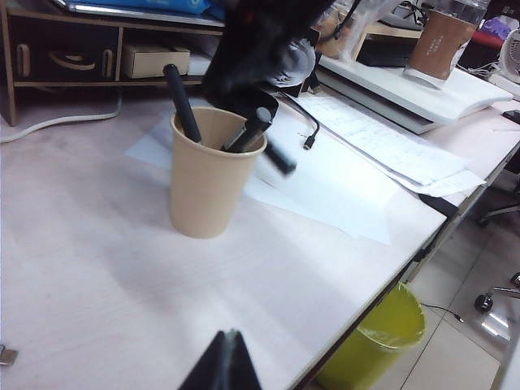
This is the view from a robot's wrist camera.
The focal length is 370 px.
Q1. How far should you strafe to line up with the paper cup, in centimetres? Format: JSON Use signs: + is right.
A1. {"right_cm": -3.5}

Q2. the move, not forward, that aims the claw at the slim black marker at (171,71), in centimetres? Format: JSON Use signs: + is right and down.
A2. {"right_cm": -6.3, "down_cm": -2.8}

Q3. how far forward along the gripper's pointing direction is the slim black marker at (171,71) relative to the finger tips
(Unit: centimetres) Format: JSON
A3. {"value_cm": 21.5}

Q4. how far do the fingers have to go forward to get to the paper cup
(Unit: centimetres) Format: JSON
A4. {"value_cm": 18.0}

